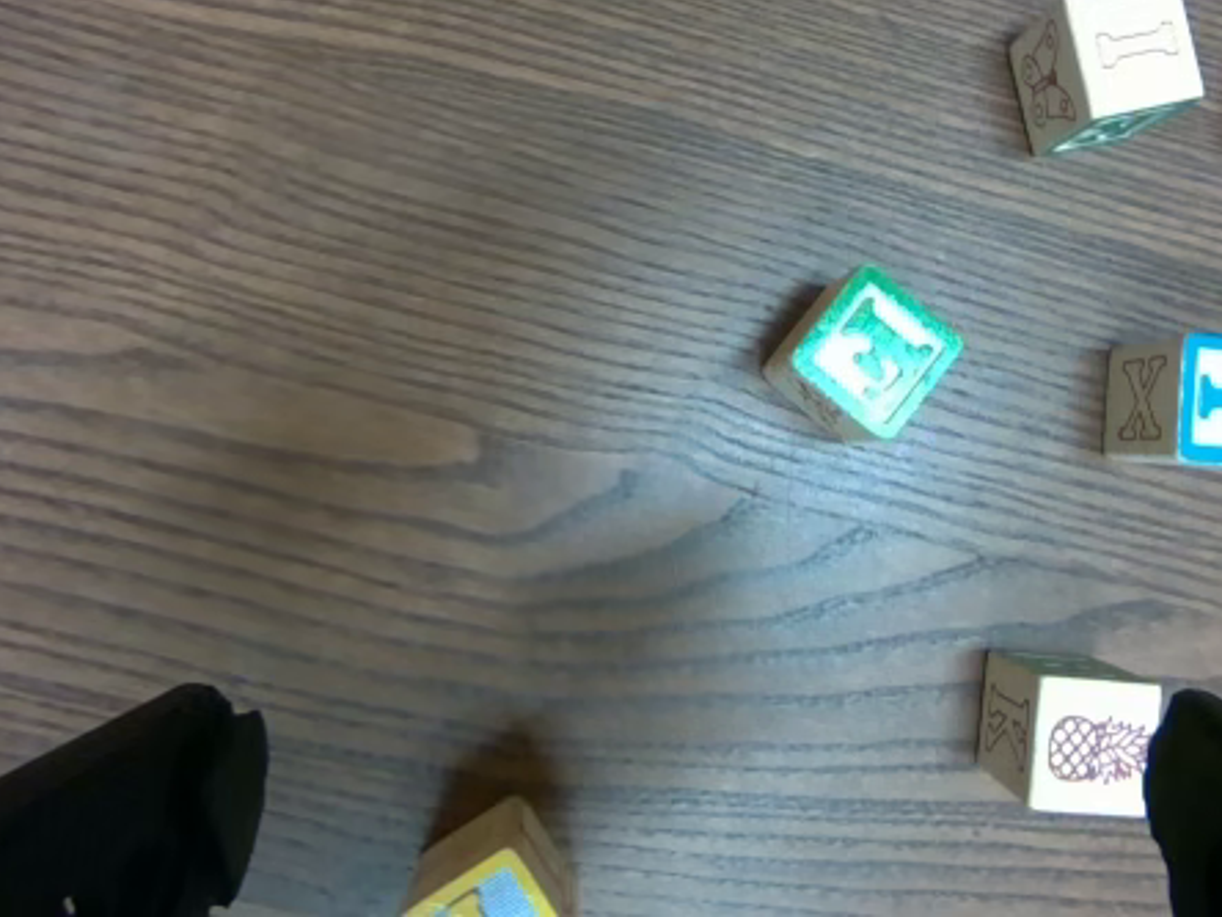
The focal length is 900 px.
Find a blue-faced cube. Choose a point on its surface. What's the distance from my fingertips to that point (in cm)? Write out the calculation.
Where the fingertips would meet: at (666, 740), depth ≈ 9.5 cm
Blue-faced cube: at (1201, 389), depth ≈ 20.9 cm
Ahead = object depth - fingertip depth = 20.9 - 9.5 = 11.4 cm
Right of the fingertips ≈ 12.5 cm
Down from the fingertips ≈ -4.2 cm
Straight-line distance = √(ahead² + right² + down²) = √(11.4² + 12.5² + (-4.2)²) = 17.4 cm
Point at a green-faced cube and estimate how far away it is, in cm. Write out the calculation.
Pixel: (865, 356)
Opposite edges: (815, 417), (912, 300)
Apparent size = √((912 - 815)² + (417 - 300)²) = 152 px
Actual size ≈ 3.5 cm
Distance = focal length × actual size / apparent size = 900 × 3.5 / 152 = 20.7 cm
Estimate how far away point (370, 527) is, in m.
0.219
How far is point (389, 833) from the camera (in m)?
0.216
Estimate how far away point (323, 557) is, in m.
0.218
